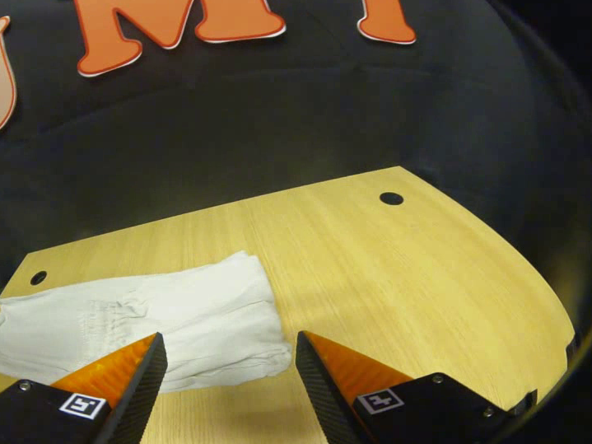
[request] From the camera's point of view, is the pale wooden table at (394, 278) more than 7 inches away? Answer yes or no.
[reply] yes
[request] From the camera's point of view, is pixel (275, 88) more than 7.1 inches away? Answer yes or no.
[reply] yes
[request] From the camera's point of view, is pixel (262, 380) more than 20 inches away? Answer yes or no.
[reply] no
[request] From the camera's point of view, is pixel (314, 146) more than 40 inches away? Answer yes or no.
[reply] no
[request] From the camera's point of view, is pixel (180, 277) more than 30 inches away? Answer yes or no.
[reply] no
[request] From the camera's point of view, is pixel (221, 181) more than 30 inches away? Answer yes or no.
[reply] no
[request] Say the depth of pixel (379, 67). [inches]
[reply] 17.7 inches or so.
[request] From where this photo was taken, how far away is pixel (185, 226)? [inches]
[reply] I'd estimate 21.5 inches.
